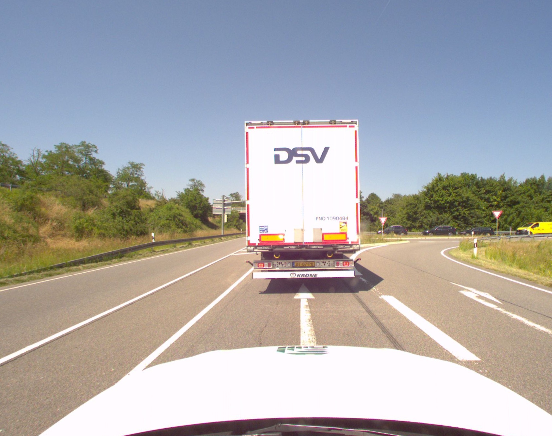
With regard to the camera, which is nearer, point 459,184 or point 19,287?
point 19,287

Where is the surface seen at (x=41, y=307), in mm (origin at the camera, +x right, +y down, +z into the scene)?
(-4701, 1799, 6630)

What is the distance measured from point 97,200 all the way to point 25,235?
50.7 feet

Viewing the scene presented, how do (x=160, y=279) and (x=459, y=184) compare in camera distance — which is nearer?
(x=160, y=279)

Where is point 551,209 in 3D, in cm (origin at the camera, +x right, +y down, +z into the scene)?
(4626, -134, 4925)

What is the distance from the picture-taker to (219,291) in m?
7.66

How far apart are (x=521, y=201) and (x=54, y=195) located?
63.1 m

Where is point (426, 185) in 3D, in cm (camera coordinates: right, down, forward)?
(2552, -533, 5130)

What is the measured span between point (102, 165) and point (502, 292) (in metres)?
73.7

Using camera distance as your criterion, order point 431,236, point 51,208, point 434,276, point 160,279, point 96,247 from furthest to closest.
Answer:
point 431,236, point 51,208, point 96,247, point 160,279, point 434,276

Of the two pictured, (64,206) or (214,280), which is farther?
(64,206)

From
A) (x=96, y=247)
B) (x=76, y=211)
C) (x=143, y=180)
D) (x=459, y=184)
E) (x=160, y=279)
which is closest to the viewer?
(x=160, y=279)

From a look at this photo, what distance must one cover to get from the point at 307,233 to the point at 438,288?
3485 mm

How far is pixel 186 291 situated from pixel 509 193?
57000 millimetres

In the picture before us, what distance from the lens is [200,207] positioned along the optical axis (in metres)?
73.1

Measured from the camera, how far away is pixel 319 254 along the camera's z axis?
9.30 meters

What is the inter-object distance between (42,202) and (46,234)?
581 centimetres

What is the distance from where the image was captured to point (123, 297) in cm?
738

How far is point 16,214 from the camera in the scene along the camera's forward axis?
19.1 metres

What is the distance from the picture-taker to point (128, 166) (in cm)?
8276

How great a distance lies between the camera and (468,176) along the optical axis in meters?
51.5

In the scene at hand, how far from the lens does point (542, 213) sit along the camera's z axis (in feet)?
151

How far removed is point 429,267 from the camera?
452 inches
